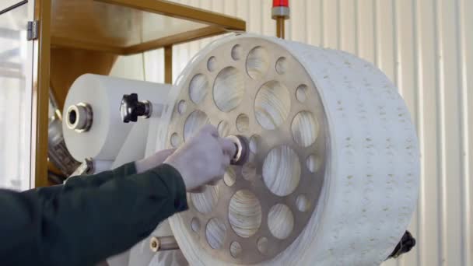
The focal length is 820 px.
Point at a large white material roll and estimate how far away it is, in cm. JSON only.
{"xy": [106, 113], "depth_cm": 252.9}
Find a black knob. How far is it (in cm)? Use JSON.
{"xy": [134, 108], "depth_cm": 220.4}
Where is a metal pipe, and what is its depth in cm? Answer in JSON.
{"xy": [163, 243], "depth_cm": 213.7}
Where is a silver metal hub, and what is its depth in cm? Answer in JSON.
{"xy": [79, 117], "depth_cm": 256.1}
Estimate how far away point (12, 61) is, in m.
2.55
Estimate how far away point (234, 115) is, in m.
2.03
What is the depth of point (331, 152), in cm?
179.2
